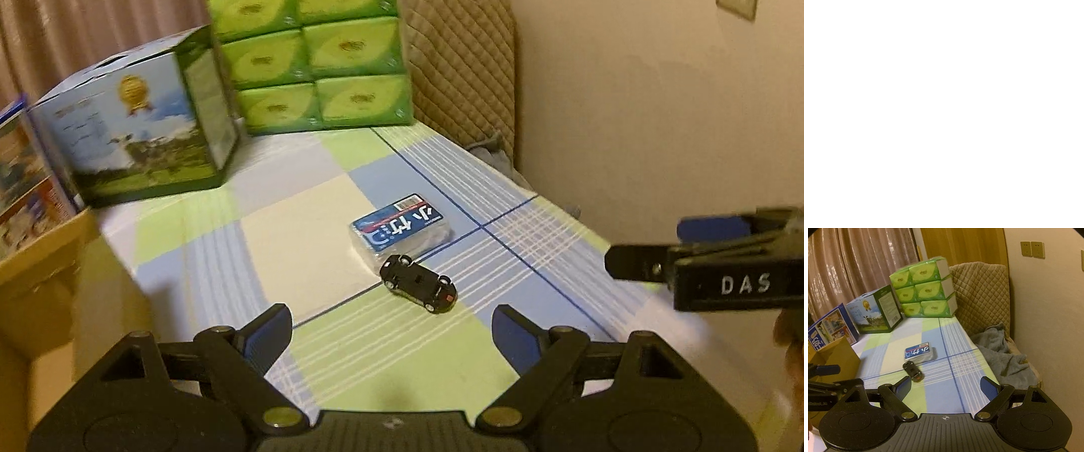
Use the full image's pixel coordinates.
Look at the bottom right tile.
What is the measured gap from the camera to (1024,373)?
1.892ft

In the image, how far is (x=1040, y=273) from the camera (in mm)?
436

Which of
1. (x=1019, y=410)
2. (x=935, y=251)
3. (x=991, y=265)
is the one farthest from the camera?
(x=991, y=265)

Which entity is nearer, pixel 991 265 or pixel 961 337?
pixel 961 337

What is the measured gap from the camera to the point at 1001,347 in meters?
0.70

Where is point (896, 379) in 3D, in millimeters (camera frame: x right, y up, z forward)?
(-140, -92, 337)

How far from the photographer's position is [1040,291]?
492mm

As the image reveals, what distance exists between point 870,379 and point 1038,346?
2.865 feet

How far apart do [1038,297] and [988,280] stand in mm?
299

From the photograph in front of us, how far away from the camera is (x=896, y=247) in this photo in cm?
102.2

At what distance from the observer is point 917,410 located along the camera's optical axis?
25.4cm

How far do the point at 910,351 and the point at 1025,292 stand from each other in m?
0.71

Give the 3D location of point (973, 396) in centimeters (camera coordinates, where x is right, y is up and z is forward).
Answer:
(5.9, -10.5, 25.5)

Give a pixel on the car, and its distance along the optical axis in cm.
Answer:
(912, 370), 32.7 cm

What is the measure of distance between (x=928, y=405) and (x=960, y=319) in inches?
22.05

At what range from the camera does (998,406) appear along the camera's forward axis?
6.4 centimetres

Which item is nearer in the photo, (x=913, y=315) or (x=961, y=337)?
(x=961, y=337)

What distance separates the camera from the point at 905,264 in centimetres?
120.4
